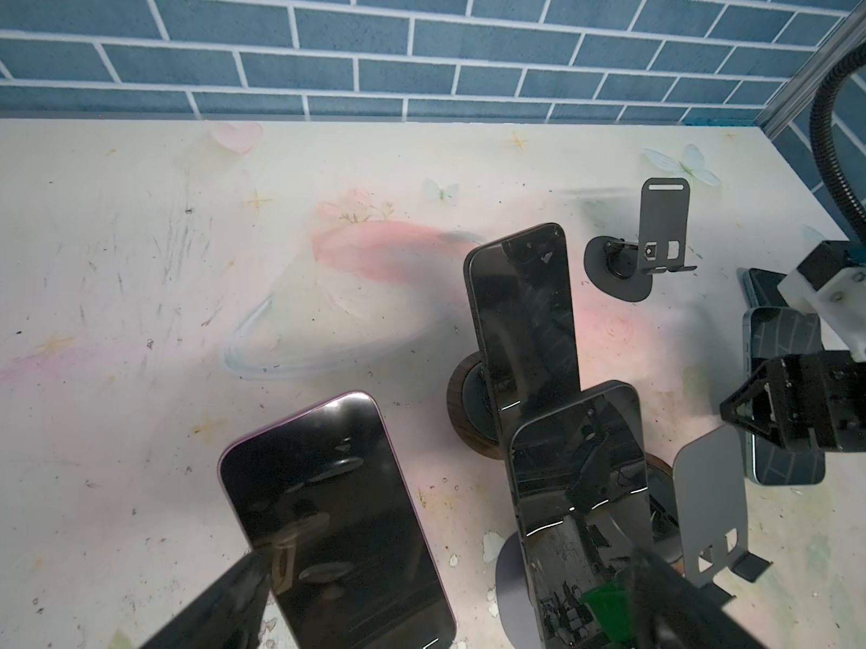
> Left or right of the claw is the purple-edged black phone at x=333, y=522? Format: JSON
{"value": "left"}
> Distance between end-effector fingertips and the glossy black phone at x=579, y=506? Use m. A rough figure will do. Format: JSON
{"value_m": 0.10}
> Project the fingertip-to-purple-edged black phone at x=333, y=522 vector onto the approach axis: how long is it? Use m. A rough figure will do. Format: JSON
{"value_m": 0.06}
